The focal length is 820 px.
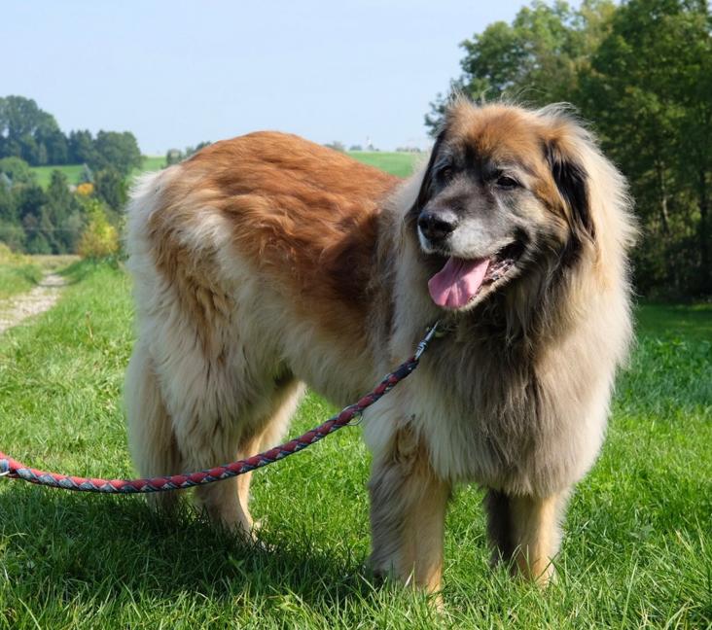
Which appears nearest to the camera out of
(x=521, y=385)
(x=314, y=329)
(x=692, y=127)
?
(x=521, y=385)

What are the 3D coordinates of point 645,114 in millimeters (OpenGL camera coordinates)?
(10955, 7604, -31188)

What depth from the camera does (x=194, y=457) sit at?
396cm

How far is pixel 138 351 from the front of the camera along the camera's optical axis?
4102 mm

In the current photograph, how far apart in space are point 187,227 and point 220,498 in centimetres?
130

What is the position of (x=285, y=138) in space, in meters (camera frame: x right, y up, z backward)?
(-0.35, 0.87, -4.07)

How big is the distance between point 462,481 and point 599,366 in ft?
2.22

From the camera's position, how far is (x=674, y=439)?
5453 mm

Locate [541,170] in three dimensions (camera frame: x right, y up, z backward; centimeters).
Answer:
(65, 51, -289)

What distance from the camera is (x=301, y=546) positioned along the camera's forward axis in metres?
3.61

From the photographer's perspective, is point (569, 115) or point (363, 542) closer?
point (569, 115)

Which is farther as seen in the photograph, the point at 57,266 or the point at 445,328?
the point at 57,266

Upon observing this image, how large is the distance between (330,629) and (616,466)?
2.61 metres

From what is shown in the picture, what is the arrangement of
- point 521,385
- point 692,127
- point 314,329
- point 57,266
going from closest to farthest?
1. point 521,385
2. point 314,329
3. point 692,127
4. point 57,266

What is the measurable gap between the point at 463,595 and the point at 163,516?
59.4 inches

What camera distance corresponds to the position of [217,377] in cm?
386

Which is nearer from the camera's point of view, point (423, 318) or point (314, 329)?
point (423, 318)

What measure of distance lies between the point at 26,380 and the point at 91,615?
14.1 ft

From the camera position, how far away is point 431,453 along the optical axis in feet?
10.2

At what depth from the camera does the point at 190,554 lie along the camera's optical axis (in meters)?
3.47

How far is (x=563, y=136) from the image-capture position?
2.97 metres

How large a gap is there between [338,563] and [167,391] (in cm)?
118

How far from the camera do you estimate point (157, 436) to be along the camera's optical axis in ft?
13.1
